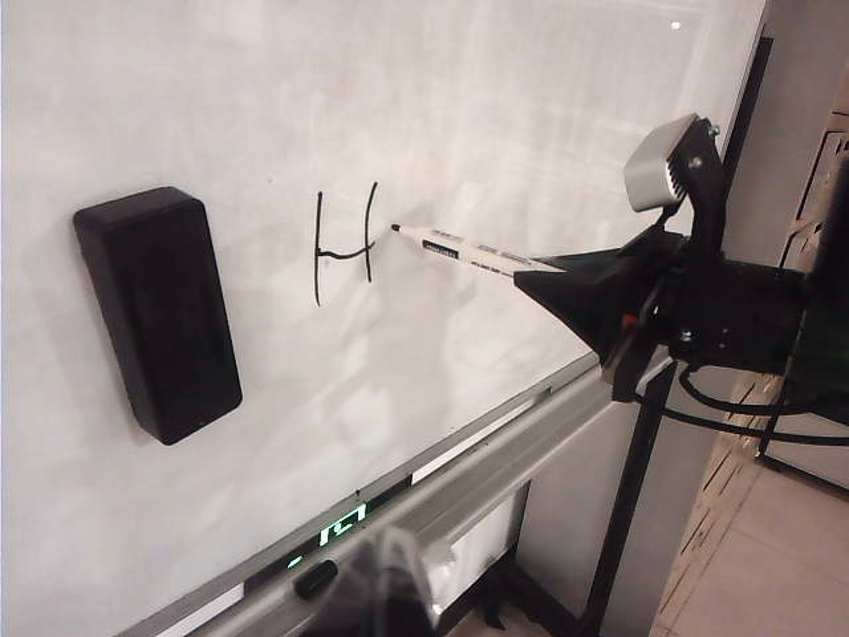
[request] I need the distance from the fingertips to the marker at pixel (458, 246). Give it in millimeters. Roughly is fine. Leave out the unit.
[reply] 327
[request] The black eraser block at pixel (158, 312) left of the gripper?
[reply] yep
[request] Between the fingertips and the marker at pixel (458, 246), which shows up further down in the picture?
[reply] the fingertips
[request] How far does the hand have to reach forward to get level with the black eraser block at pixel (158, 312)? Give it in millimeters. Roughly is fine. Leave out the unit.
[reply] 183
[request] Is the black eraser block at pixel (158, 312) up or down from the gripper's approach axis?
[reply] down
